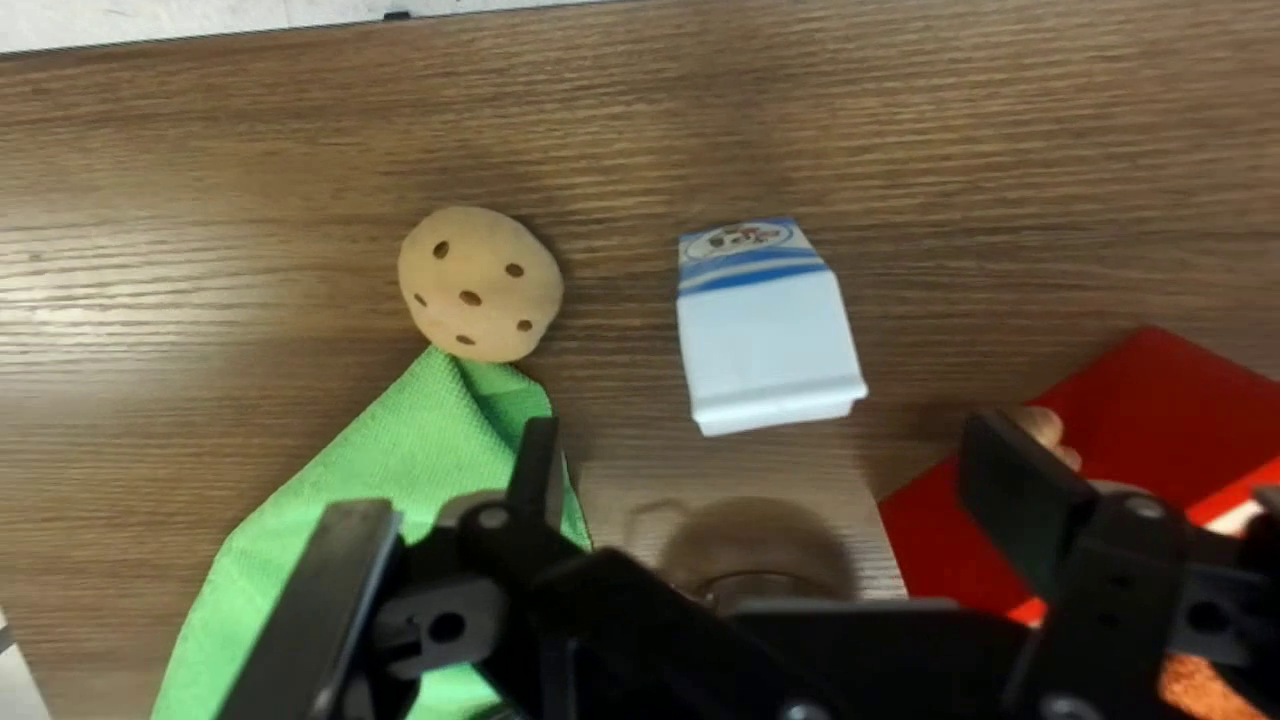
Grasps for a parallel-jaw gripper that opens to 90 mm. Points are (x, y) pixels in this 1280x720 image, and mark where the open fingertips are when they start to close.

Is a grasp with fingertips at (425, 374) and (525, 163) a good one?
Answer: No

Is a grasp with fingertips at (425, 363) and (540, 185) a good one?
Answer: No

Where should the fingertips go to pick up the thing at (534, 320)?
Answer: [[402, 195], [559, 363]]

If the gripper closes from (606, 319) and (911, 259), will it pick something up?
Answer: Yes

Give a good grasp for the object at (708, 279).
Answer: [[643, 345], [883, 297]]

